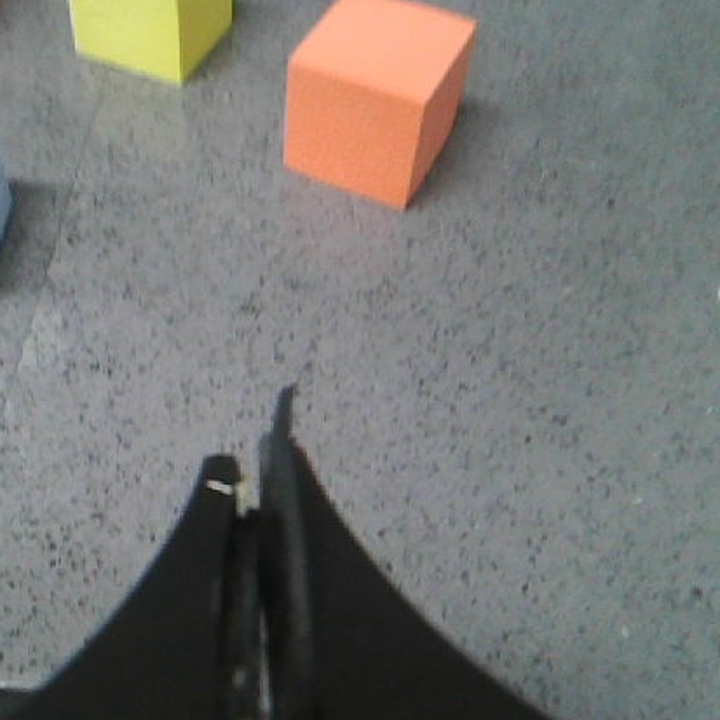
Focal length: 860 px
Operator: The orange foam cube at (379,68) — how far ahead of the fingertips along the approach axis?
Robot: 25.0 cm ahead.
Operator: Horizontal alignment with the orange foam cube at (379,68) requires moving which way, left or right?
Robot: right
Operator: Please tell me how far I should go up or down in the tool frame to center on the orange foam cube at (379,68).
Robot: It's 3.1 cm up in the gripper's frame.
